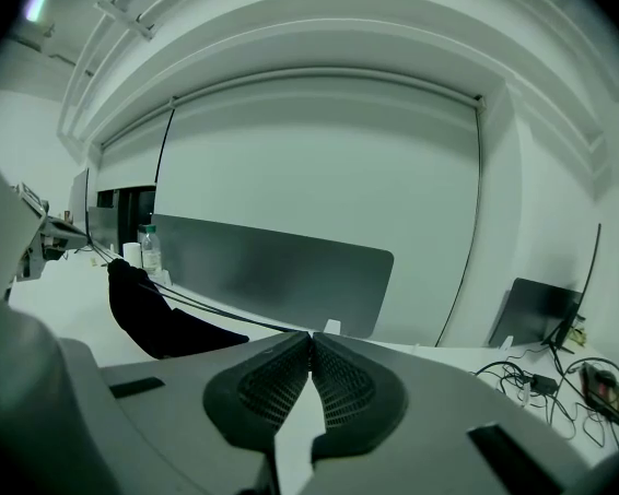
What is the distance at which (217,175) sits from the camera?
0.71 meters

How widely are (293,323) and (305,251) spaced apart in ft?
0.66

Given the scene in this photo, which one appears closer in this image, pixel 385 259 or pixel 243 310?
pixel 385 259

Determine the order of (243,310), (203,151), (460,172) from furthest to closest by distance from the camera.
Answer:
(203,151) > (460,172) > (243,310)

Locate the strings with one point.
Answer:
(215, 311)

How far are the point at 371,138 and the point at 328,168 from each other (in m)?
0.21

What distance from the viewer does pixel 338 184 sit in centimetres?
60.3

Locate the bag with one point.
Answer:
(151,315)

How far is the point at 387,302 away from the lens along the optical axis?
0.61 metres

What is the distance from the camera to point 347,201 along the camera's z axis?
0.60 metres

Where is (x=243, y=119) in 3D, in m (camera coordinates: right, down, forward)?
(-0.317, -0.611, 0.655)

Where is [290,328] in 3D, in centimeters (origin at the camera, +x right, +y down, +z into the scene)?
(-5.3, 21.9, 41.9)

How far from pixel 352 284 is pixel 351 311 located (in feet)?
0.24

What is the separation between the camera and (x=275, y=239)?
0.39 m

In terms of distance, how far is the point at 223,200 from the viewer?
2.329 ft

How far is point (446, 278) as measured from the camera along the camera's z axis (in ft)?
1.81

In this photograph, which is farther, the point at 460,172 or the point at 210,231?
the point at 460,172

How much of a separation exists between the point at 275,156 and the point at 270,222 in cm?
27.8

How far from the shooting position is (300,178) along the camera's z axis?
63.0 cm
